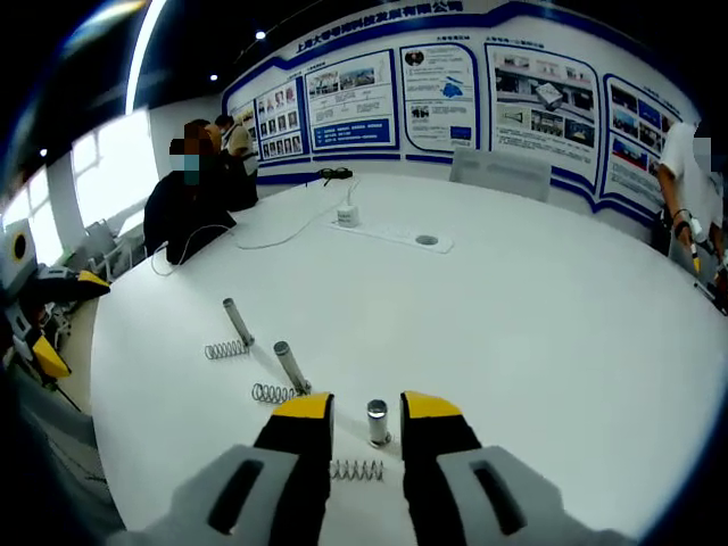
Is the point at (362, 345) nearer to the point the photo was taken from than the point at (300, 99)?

Yes

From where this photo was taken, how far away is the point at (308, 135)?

2.53 metres

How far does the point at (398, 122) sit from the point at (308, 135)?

1.26 metres

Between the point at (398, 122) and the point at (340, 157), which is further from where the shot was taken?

The point at (340, 157)

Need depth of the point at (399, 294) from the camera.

0.29 metres

